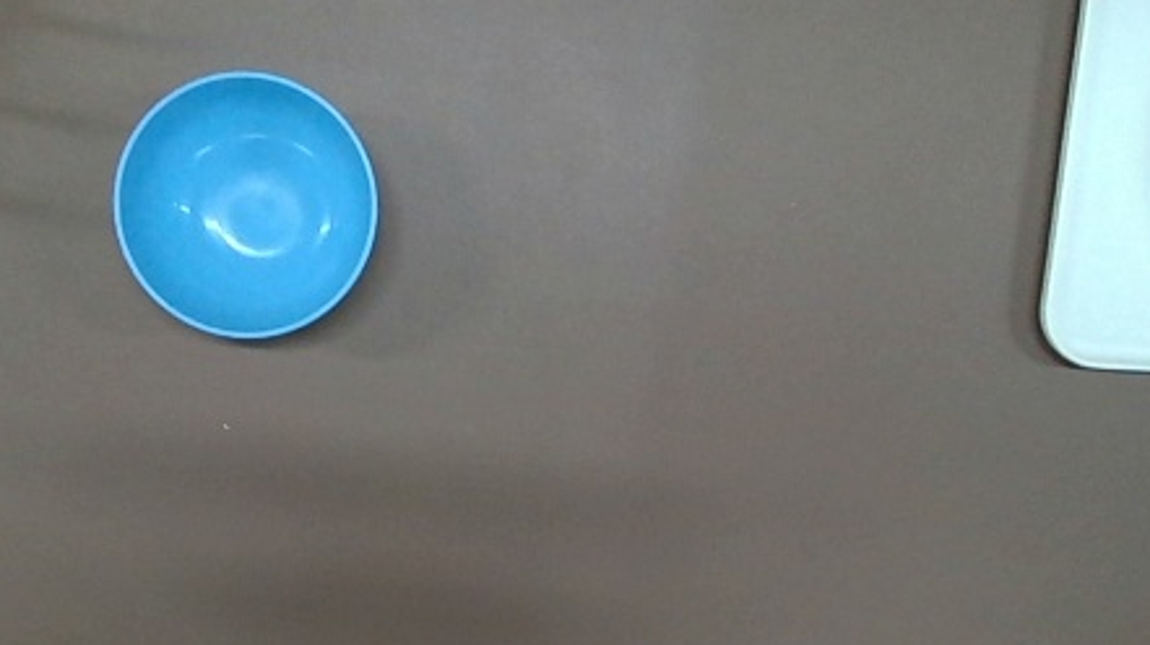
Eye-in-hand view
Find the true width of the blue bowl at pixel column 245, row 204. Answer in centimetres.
I'd estimate 13.6 cm.
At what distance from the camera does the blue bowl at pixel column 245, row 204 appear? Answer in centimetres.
Its depth is about 54.9 cm.
